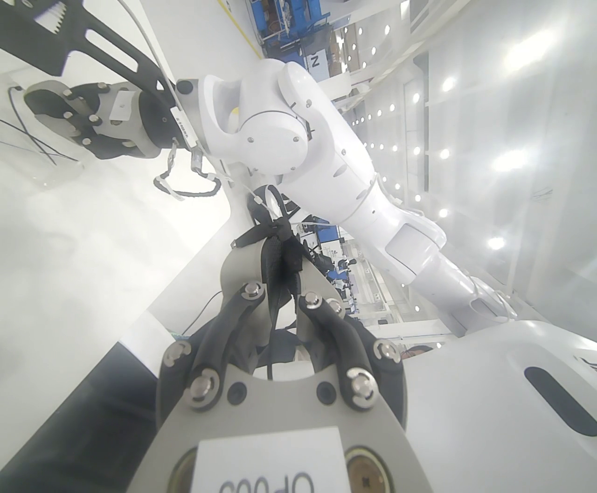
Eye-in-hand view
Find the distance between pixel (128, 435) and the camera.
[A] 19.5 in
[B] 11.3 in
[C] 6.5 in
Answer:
A
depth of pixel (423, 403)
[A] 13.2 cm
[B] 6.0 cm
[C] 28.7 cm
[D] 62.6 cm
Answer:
C
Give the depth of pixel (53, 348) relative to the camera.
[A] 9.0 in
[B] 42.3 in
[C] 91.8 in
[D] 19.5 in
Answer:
A
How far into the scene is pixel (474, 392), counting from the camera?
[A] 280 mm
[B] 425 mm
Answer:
A
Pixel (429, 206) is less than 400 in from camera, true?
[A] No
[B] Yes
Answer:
B
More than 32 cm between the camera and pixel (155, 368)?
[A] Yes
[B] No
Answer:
A
